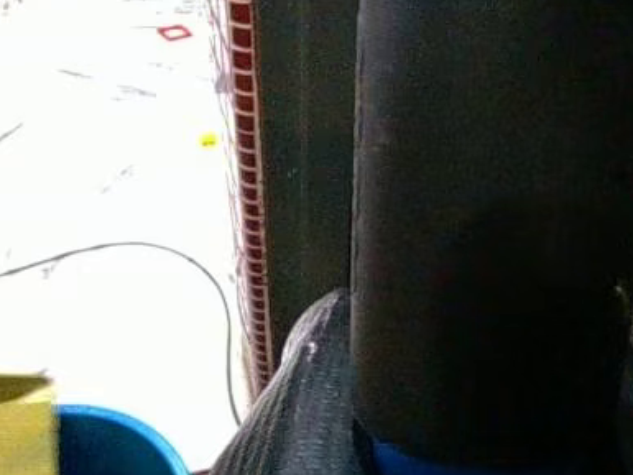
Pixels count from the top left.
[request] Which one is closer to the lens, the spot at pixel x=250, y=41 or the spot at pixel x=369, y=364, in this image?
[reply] the spot at pixel x=369, y=364
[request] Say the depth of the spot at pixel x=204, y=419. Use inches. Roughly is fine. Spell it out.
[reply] thirty-seven inches
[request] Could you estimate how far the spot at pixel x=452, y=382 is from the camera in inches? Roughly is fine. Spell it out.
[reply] two inches
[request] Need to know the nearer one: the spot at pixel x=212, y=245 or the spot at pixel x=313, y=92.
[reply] the spot at pixel x=313, y=92
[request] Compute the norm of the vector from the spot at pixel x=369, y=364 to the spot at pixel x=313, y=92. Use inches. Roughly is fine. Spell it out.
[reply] twenty inches
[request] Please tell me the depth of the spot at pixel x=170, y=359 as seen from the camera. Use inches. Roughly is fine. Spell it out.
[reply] forty inches
